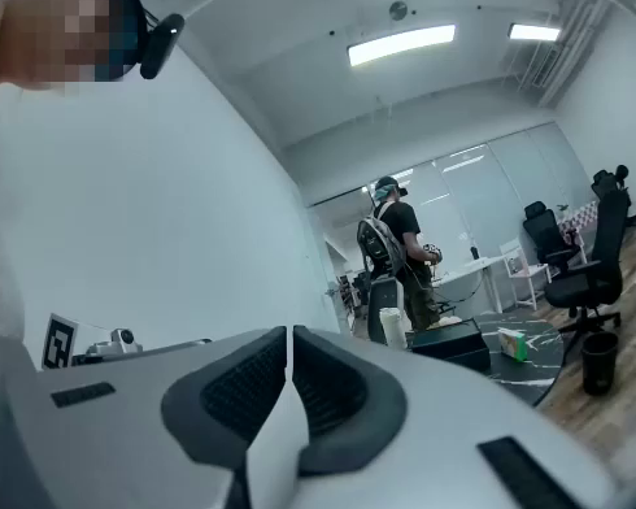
**Question:** For my depth test, please say which of the flat black box at <449, 340> and the white cup at <395, 326> is the farther object.
a. the white cup
b. the flat black box
**Answer:** a. the white cup

**Question:** For my depth test, please say which of the spot at pixel <367, 121> and the spot at pixel <247, 88> is the farther object.
a. the spot at pixel <247, 88>
b. the spot at pixel <367, 121>
**Answer:** b. the spot at pixel <367, 121>

**Question:** For my depth test, please say which of the spot at pixel <300, 272> and the spot at pixel <378, 136> is the farther object.
a. the spot at pixel <300, 272>
b. the spot at pixel <378, 136>
**Answer:** b. the spot at pixel <378, 136>

